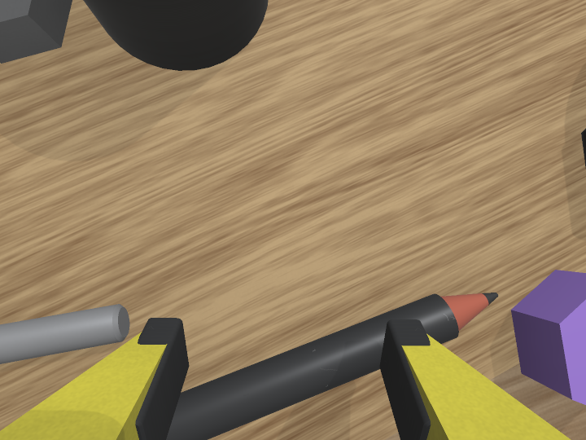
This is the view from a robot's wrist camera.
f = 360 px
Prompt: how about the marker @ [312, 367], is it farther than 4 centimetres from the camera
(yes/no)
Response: Yes

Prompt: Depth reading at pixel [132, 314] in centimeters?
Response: 11.2

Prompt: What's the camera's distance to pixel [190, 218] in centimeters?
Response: 11.5

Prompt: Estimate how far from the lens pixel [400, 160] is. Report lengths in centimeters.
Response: 12.3

